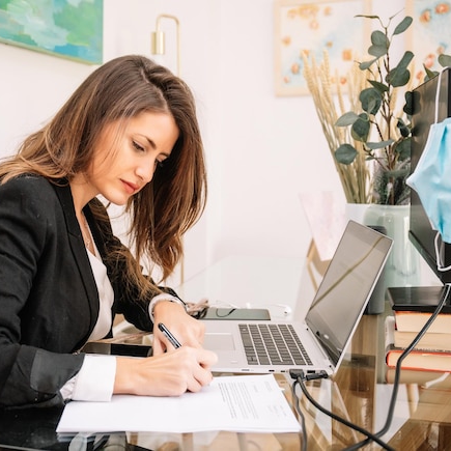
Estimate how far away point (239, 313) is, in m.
1.510
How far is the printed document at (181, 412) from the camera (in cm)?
81.8
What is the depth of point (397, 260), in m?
1.477
